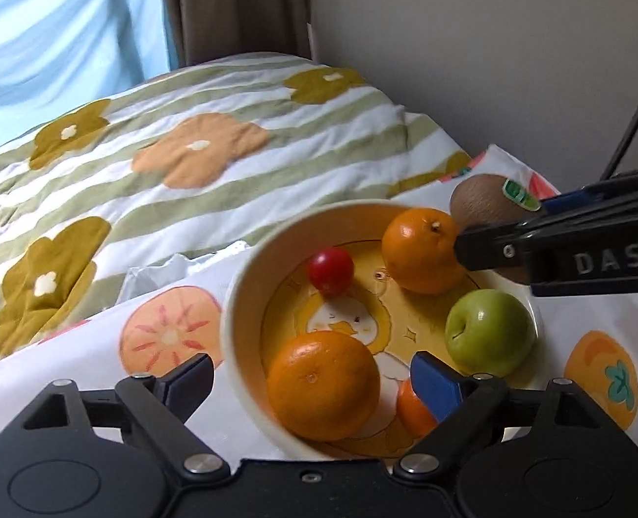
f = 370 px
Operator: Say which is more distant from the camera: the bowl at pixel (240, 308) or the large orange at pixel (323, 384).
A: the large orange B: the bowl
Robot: B
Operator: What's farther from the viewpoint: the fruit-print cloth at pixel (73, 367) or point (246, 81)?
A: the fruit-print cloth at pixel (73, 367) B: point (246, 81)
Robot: B
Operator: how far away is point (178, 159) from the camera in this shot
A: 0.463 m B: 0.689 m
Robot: B
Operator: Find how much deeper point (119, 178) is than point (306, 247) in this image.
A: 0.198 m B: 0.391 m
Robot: B
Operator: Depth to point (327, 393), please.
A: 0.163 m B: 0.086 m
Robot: A
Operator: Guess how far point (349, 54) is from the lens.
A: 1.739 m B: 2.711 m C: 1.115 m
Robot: C
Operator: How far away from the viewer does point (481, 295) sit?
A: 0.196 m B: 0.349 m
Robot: A
